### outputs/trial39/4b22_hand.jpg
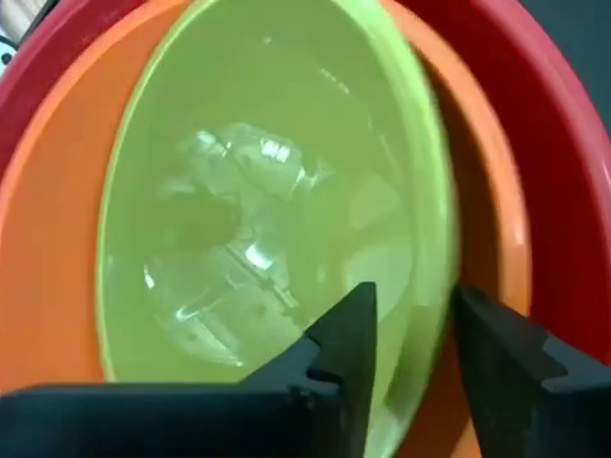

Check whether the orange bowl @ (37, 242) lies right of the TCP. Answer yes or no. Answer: No.
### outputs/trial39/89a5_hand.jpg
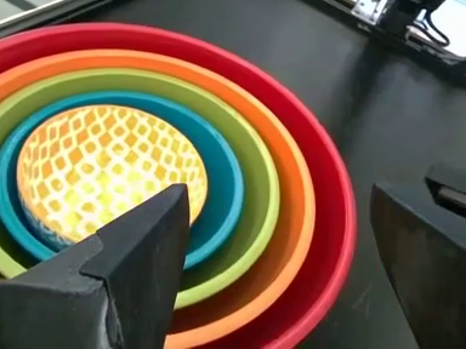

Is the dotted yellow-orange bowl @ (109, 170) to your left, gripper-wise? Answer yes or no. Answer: Yes.
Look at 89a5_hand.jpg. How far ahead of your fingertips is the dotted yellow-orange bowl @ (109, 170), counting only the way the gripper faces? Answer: Estimated 14.2 cm.
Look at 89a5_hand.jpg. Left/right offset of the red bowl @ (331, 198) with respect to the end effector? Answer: Looks like 4.9 cm to the right.
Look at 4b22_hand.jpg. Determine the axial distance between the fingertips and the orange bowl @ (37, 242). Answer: 7.3 cm.
